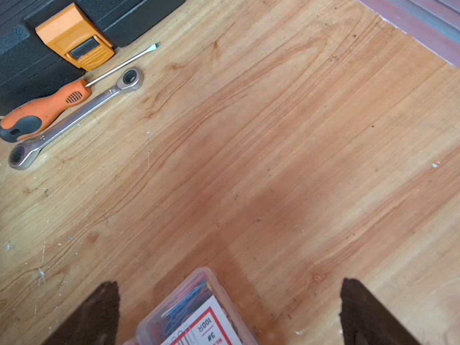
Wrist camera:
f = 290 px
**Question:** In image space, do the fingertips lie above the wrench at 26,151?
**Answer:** no

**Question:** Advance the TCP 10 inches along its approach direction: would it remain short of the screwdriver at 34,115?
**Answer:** no

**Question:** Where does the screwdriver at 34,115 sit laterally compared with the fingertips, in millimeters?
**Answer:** left by 171 millimeters

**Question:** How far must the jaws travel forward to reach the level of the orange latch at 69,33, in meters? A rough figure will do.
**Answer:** 0.17 meters

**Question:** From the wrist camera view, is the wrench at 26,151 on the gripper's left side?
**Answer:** yes

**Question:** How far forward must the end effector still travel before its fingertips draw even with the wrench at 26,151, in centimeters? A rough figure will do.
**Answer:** 15 centimeters

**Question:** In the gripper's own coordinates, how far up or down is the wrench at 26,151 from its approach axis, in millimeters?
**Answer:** down by 40 millimeters

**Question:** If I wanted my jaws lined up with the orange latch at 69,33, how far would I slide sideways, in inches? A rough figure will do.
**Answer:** left by 5 inches

